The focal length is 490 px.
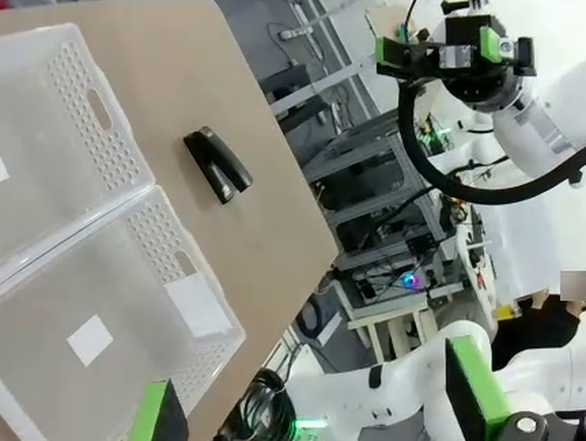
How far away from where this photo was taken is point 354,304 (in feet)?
9.31

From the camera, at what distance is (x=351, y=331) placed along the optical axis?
9.241 feet

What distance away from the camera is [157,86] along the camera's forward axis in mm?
702

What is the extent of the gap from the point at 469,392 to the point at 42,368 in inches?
17.09

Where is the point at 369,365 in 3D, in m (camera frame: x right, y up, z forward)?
(0.458, -0.871, 2.870)

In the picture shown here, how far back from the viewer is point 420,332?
2745mm

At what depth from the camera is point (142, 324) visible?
1.800 ft

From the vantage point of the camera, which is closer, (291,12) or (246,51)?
(246,51)

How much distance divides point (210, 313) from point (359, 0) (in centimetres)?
349.2

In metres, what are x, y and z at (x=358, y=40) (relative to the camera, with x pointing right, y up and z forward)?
(0.535, 1.488, 3.879)

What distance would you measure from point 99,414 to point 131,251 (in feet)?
0.65

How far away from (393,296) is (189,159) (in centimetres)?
222.2

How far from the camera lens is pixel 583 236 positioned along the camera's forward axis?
3623 millimetres

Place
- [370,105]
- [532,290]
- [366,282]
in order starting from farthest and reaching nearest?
[370,105] > [366,282] > [532,290]

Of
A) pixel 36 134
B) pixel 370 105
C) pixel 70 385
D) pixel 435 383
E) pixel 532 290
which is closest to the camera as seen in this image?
pixel 70 385

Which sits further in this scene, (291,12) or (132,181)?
(291,12)

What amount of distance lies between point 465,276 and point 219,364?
222.3 centimetres

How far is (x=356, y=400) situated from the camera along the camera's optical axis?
834mm

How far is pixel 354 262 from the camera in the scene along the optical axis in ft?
8.89

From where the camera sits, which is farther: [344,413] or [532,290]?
[532,290]

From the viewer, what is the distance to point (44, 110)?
1.681 feet

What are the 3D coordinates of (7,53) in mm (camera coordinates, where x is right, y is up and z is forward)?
(-298, 175, 437)

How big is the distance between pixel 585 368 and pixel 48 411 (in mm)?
735
